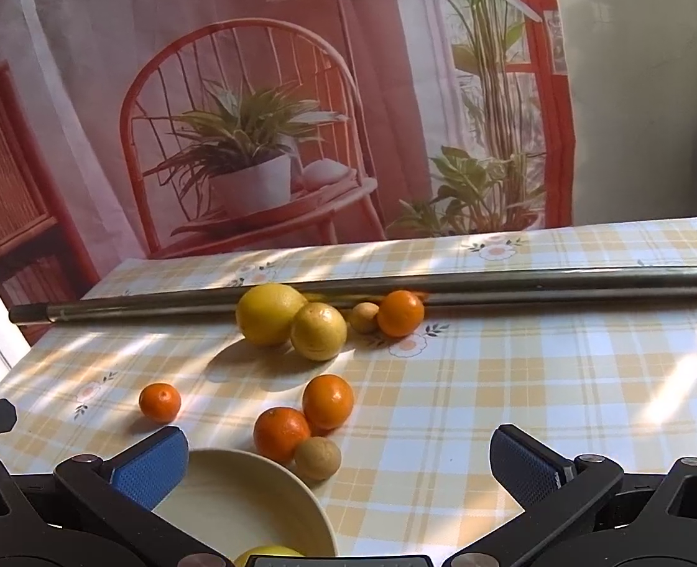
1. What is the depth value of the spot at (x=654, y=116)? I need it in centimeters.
approximately 107.8 centimeters
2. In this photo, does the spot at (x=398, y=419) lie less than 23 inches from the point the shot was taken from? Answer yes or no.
yes
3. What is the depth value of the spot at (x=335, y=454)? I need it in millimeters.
approximately 264 millimeters
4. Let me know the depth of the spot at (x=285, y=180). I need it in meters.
approximately 0.765 meters
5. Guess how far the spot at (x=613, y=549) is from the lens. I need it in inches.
approximately 2.0 inches
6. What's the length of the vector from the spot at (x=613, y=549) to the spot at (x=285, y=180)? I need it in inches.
approximately 29.8 inches
